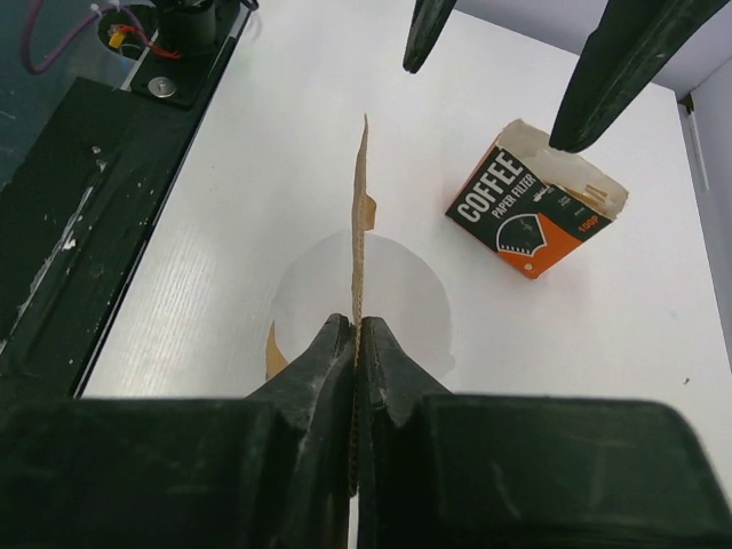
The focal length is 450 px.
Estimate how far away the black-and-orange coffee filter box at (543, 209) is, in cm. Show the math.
Actual size ≈ 13.2 cm
Edge pixels: (479, 163), (586, 240)
Size in pixels = √((586 − 479)² + (240 − 163)²) = 132 px
Distance = focal length × actual size / size in pixels = 450 × 13.2 / 132 = 45.0 cm
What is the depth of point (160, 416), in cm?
3.2
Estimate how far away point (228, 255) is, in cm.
45.2
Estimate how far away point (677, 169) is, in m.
0.686
